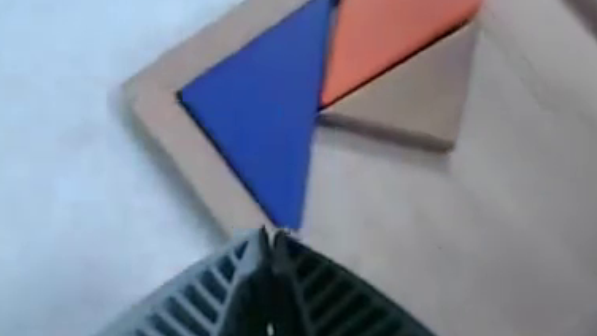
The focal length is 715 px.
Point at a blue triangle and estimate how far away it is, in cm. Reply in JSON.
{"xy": [264, 103], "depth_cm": 17.5}
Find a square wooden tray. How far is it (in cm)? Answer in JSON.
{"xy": [547, 173], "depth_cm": 17.8}
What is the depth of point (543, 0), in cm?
18.4
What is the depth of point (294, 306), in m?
0.109
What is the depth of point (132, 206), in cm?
17.6
